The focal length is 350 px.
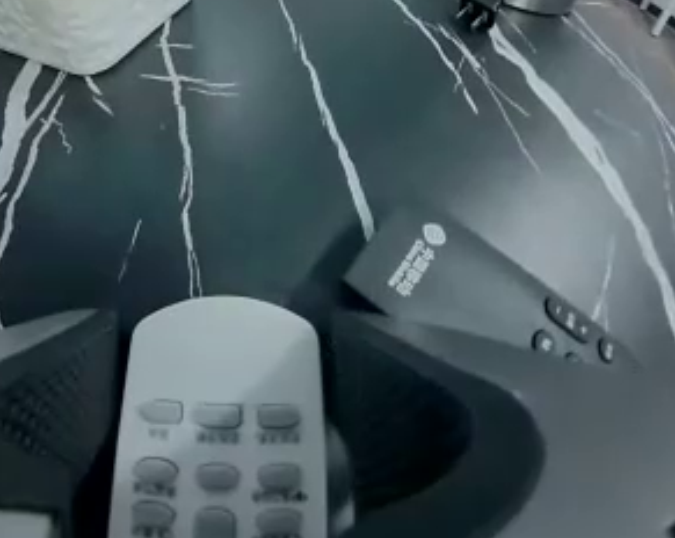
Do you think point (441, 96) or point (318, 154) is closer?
point (318, 154)

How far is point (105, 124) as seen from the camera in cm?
13.2

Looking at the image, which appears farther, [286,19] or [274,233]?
[286,19]

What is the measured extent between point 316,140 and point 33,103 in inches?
6.24

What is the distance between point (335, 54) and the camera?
178mm

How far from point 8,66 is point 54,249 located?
0.506ft

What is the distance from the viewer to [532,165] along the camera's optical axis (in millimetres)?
170

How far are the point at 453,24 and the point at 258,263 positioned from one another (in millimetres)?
216

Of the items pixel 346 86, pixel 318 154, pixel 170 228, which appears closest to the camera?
pixel 170 228

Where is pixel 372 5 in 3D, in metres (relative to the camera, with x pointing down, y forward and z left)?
(-0.176, 0.206, -0.036)

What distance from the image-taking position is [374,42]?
189mm

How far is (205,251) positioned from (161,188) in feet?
0.11

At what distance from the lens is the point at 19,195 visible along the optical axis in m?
0.11

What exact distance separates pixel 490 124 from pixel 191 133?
0.15 m

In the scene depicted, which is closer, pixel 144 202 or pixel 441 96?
pixel 144 202

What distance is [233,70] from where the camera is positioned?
0.16m

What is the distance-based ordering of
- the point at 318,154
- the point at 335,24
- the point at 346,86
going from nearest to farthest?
1. the point at 318,154
2. the point at 346,86
3. the point at 335,24

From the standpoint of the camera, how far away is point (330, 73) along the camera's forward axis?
172mm

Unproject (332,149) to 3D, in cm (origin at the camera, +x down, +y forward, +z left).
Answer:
(-5.1, 15.2, 0.0)

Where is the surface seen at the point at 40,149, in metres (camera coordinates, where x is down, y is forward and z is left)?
(-0.048, 0.120, 0.138)

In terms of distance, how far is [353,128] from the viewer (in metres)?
0.16

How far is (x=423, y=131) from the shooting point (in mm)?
165
